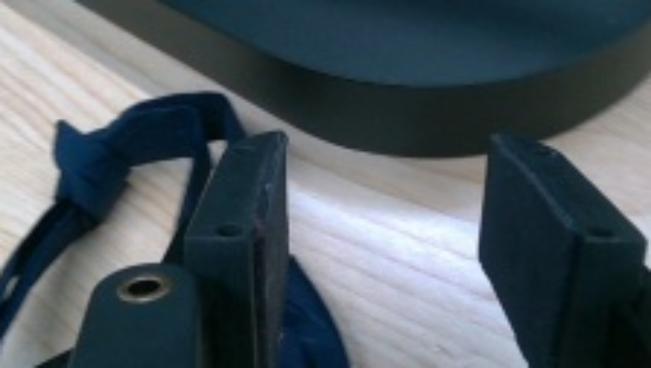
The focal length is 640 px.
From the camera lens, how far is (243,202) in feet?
0.268

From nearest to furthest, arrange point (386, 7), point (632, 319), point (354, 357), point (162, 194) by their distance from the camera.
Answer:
point (632, 319) < point (354, 357) < point (162, 194) < point (386, 7)

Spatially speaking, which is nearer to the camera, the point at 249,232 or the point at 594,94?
the point at 249,232

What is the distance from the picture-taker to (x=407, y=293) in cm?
14.8

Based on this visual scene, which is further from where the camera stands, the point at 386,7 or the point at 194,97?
the point at 386,7

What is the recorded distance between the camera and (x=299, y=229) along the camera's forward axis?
0.527 ft

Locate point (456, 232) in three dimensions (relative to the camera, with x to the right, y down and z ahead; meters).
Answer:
(0.032, 0.012, 0.154)

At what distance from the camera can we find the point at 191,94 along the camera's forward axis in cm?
16.1

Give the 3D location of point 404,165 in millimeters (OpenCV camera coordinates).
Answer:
(21, -5, 166)

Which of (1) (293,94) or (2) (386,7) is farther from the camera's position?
(2) (386,7)

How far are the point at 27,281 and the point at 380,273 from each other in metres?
0.086

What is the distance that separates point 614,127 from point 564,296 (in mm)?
102

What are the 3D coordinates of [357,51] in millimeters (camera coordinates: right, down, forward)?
(10, -39, 187)

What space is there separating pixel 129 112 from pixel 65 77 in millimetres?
55

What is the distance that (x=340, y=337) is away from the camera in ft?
0.455

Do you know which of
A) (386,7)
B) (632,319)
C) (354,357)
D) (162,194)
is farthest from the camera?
(386,7)

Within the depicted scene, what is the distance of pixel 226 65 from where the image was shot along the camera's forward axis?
0.173 metres

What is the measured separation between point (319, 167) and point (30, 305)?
81 millimetres

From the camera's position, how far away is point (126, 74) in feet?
0.650

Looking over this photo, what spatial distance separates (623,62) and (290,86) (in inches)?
3.13

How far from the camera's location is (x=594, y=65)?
142mm

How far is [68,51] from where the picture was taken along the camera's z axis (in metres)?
0.208

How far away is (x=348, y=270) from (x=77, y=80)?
0.362ft
